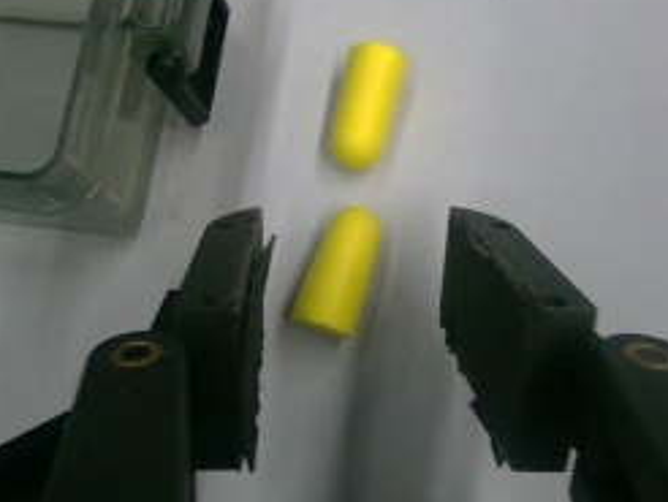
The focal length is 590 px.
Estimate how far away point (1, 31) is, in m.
0.134
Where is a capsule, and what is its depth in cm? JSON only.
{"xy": [378, 63], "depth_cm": 11.8}
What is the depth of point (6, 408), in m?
0.117
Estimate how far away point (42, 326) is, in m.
0.120
